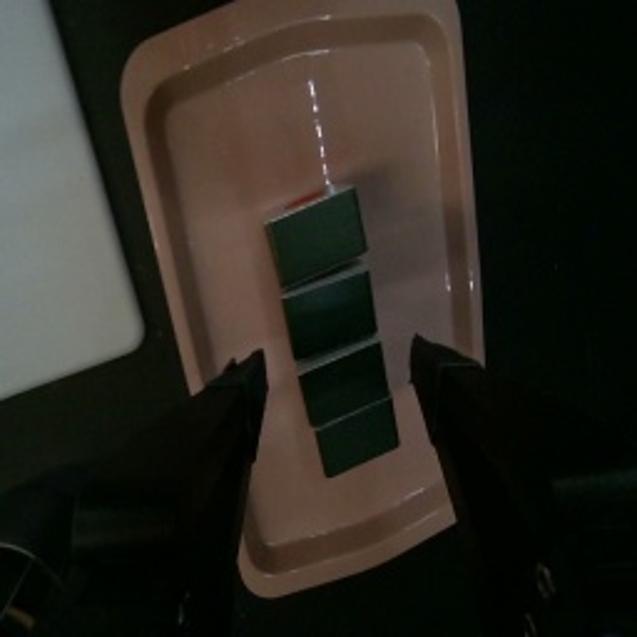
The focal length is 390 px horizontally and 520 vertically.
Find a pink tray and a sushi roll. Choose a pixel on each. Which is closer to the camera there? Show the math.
Pink tray: pixel (200, 250), depth ≈ 18.1 cm
Sushi roll: pixel (332, 337), depth ≈ 15.8 cm
Comparison: 15.8 < 18.1
Answer: sushi roll
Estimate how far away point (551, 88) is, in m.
0.198
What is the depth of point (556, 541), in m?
0.071
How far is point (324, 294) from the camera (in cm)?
15.4
